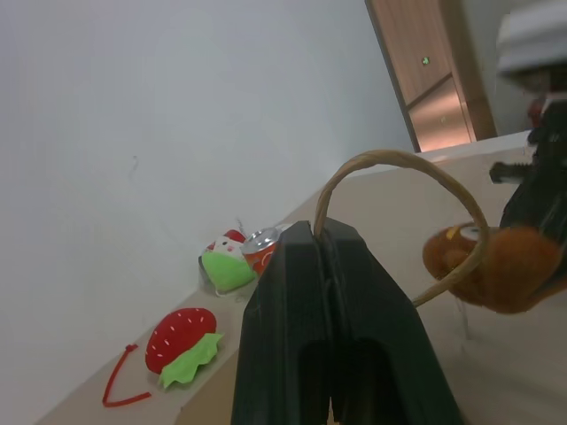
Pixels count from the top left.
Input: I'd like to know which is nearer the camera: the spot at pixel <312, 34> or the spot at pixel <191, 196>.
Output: Going with the spot at pixel <191, 196>.
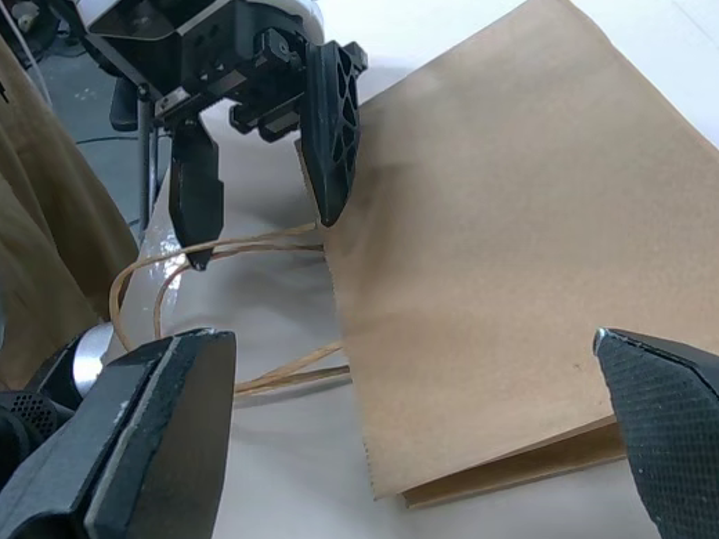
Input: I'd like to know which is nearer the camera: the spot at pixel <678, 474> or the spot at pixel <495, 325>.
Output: Going with the spot at pixel <678, 474>.
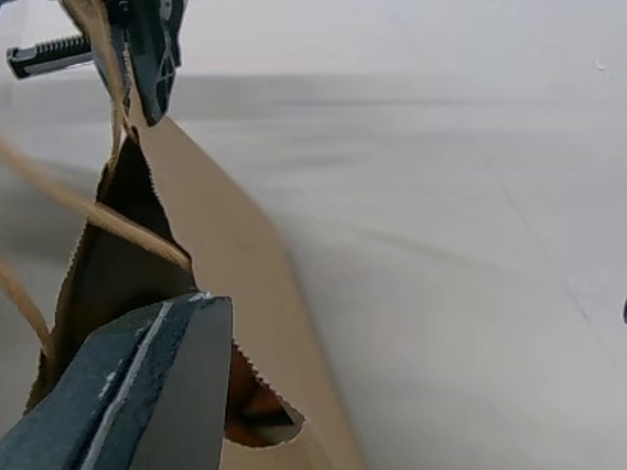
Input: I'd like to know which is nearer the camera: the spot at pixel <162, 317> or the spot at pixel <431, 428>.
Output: Going with the spot at pixel <162, 317>.
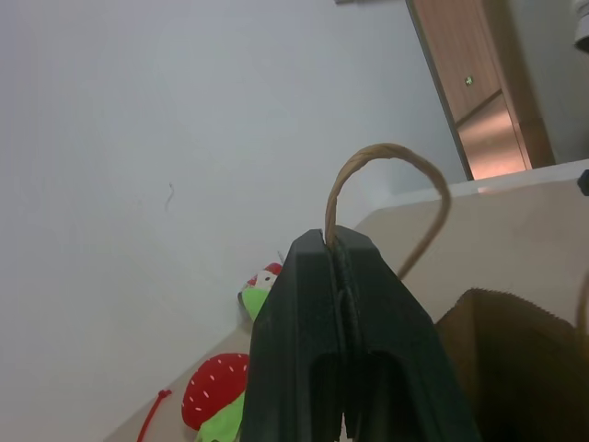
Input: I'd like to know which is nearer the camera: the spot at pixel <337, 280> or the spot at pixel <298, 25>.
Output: Going with the spot at pixel <337, 280>.
